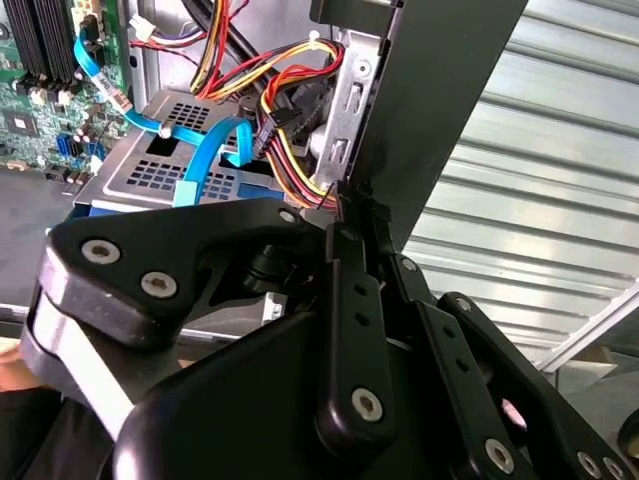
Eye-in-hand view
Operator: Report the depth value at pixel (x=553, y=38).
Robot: Around 28.1 centimeters.
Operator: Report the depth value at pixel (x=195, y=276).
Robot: Around 7.7 centimeters.
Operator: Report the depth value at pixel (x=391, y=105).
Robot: Around 13.8 centimeters.
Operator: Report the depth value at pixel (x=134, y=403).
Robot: Around 6.0 centimeters.
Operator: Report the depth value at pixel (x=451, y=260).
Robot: Around 44.8 centimeters.
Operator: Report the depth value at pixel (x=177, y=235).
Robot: Around 8.4 centimeters.
